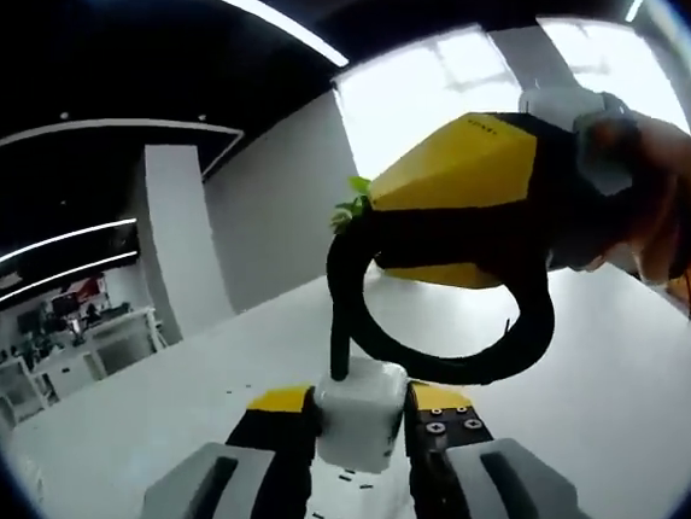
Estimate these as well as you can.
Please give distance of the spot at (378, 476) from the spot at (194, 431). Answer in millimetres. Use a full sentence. The straight-line distance between the spot at (378, 476) and the spot at (194, 431) is 238 millimetres.
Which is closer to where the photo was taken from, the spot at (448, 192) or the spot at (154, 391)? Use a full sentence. Between the spot at (448, 192) and the spot at (154, 391), the lens is nearest to the spot at (448, 192).
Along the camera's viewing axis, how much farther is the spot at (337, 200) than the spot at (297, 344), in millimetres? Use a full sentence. The depth gap between the spot at (297, 344) and the farther spot at (337, 200) is 1915 millimetres.
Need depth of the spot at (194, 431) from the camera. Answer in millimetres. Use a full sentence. In this image, the depth of the spot at (194, 431) is roughly 214 millimetres.
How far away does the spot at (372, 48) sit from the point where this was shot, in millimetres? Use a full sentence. The spot at (372, 48) appears at a camera distance of 1807 millimetres.
